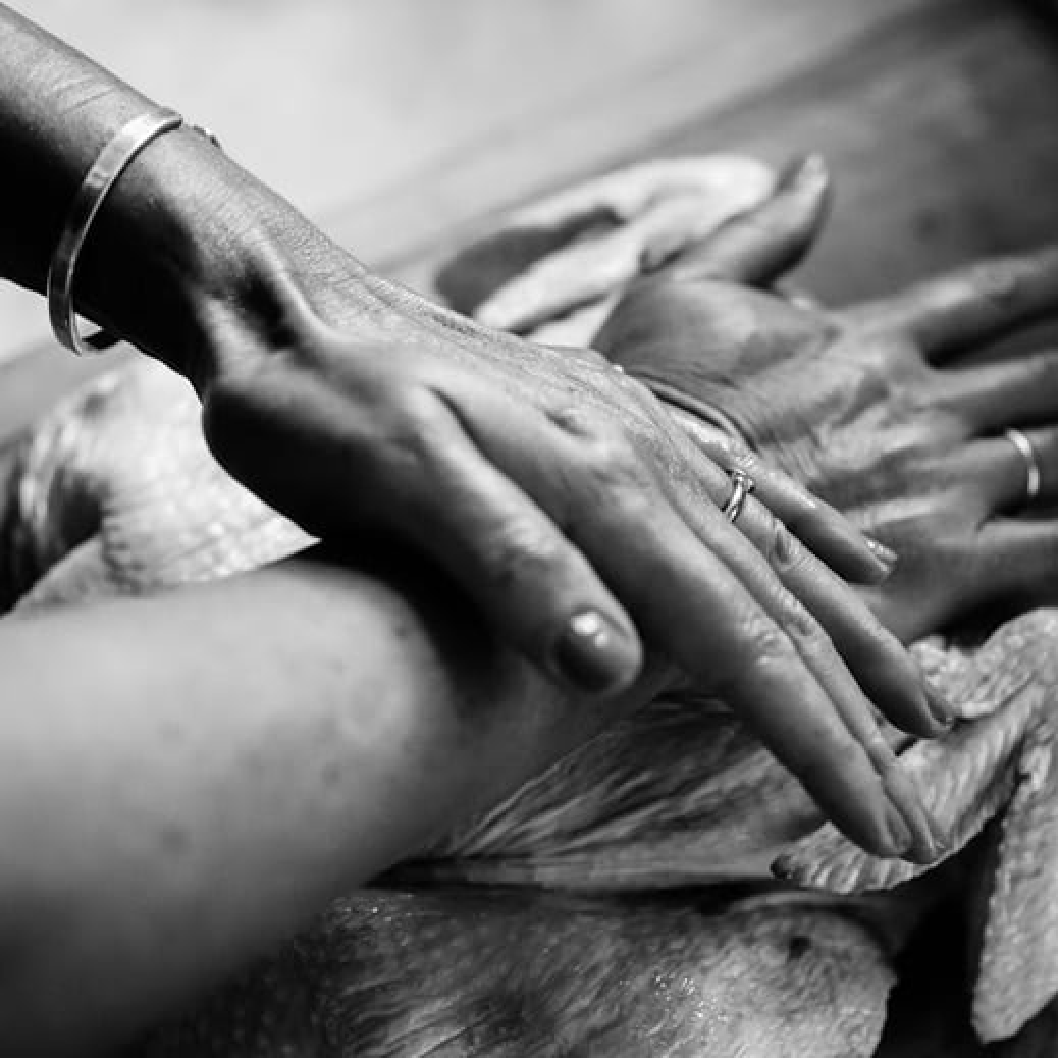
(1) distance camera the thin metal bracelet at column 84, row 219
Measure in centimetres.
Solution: About 64.2 centimetres from the camera.
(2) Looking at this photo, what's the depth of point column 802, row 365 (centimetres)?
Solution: 76.1 centimetres, roughly.
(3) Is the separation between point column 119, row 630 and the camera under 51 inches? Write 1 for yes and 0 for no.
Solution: 1
